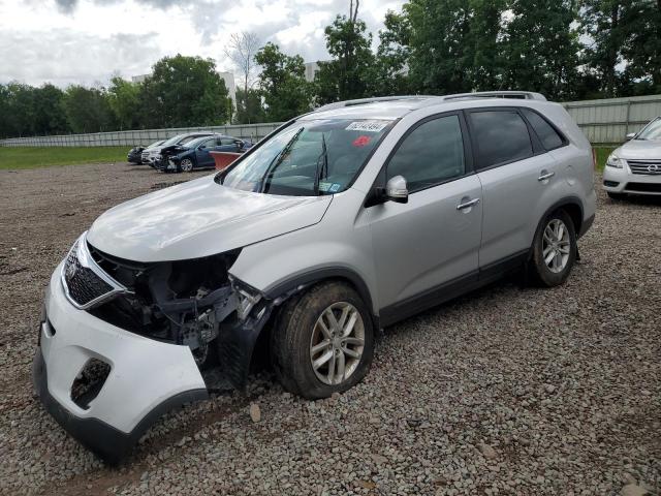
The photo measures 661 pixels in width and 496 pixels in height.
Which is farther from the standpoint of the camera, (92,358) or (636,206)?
(636,206)

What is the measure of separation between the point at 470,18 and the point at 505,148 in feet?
112

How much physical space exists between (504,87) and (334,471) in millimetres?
33184

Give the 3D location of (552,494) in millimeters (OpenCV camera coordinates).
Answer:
(1020, 1134, 2414)

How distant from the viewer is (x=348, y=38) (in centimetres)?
4088

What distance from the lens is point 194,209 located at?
11.1 ft

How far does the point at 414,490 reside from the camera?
8.12 feet

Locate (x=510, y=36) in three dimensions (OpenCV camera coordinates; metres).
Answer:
(10.85, -12.72, 31.59)

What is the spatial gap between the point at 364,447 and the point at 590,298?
2.97 m

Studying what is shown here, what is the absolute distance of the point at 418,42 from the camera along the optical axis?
3712 cm

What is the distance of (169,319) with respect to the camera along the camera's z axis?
2861 millimetres

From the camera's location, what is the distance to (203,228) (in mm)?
2973

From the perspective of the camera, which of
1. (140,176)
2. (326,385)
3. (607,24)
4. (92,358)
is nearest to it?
(92,358)

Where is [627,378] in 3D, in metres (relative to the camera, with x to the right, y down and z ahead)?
(1.91, 0.84, 3.38)

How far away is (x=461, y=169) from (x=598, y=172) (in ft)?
40.4

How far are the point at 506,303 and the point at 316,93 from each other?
40923 millimetres

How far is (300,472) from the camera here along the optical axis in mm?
2623

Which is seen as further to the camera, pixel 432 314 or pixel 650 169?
pixel 650 169

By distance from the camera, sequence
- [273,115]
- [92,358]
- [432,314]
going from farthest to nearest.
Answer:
[273,115] > [432,314] > [92,358]

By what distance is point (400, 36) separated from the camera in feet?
144

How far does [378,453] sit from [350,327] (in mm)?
788

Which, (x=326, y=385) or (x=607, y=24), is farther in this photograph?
(x=607, y=24)

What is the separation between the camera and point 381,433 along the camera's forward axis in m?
2.91
